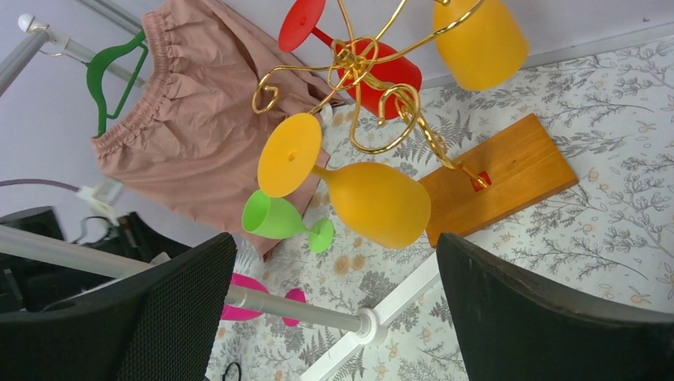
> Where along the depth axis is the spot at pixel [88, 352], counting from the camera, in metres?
It's about 0.063 metres away.
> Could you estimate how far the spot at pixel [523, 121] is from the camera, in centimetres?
Roughly 51.6 centimetres.
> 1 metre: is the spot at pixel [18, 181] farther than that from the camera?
no
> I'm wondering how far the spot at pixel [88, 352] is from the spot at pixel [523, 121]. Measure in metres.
That's roughly 0.566 metres.
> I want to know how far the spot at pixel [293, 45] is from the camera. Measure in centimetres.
Its depth is about 37.1 centimetres.
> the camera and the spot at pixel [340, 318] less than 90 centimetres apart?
yes
